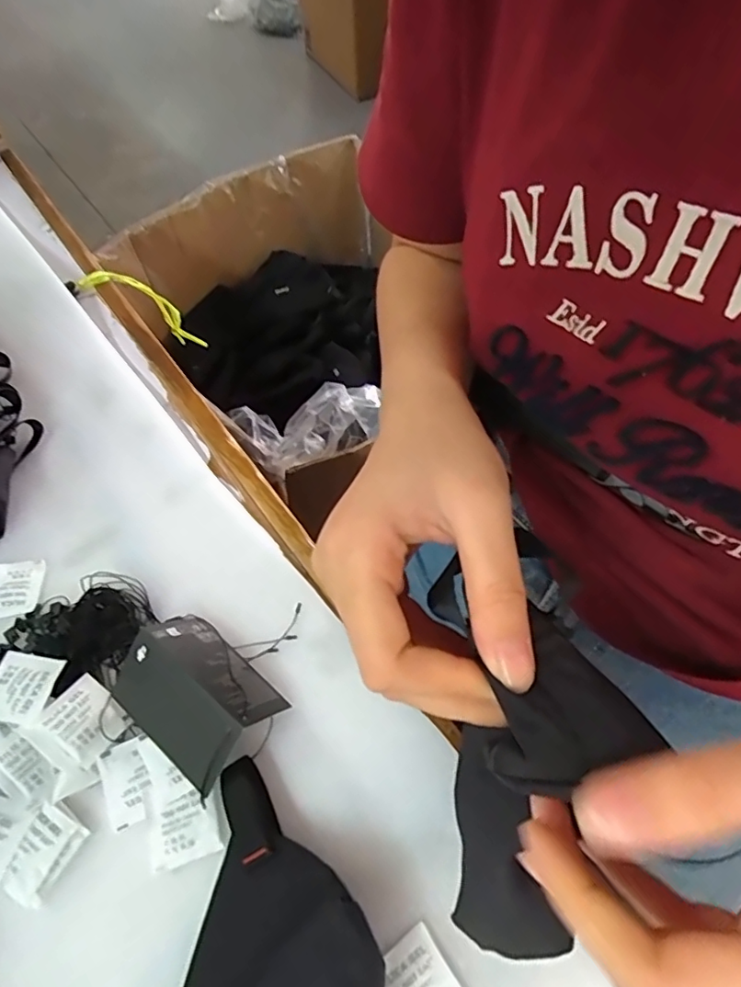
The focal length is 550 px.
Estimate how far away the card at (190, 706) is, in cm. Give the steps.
Edges: (134, 639), (236, 742)
Real span ≈ 8.5 cm
Apparent span = √((236 - 134)² + (742 - 639)²) = 145 px
Depth = focal length · real span / apparent span = 550 · 8.5 / 145 = 32.2 cm
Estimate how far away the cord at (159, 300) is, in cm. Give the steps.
Edges: (77, 280), (208, 344)
Real span ≈ 16.2 cm
Apparent span = √((208 - 77)² + (344 - 280)²) = 146 px
Depth = focal length · real span / apparent span = 550 · 16.2 / 146 = 61.0 cm
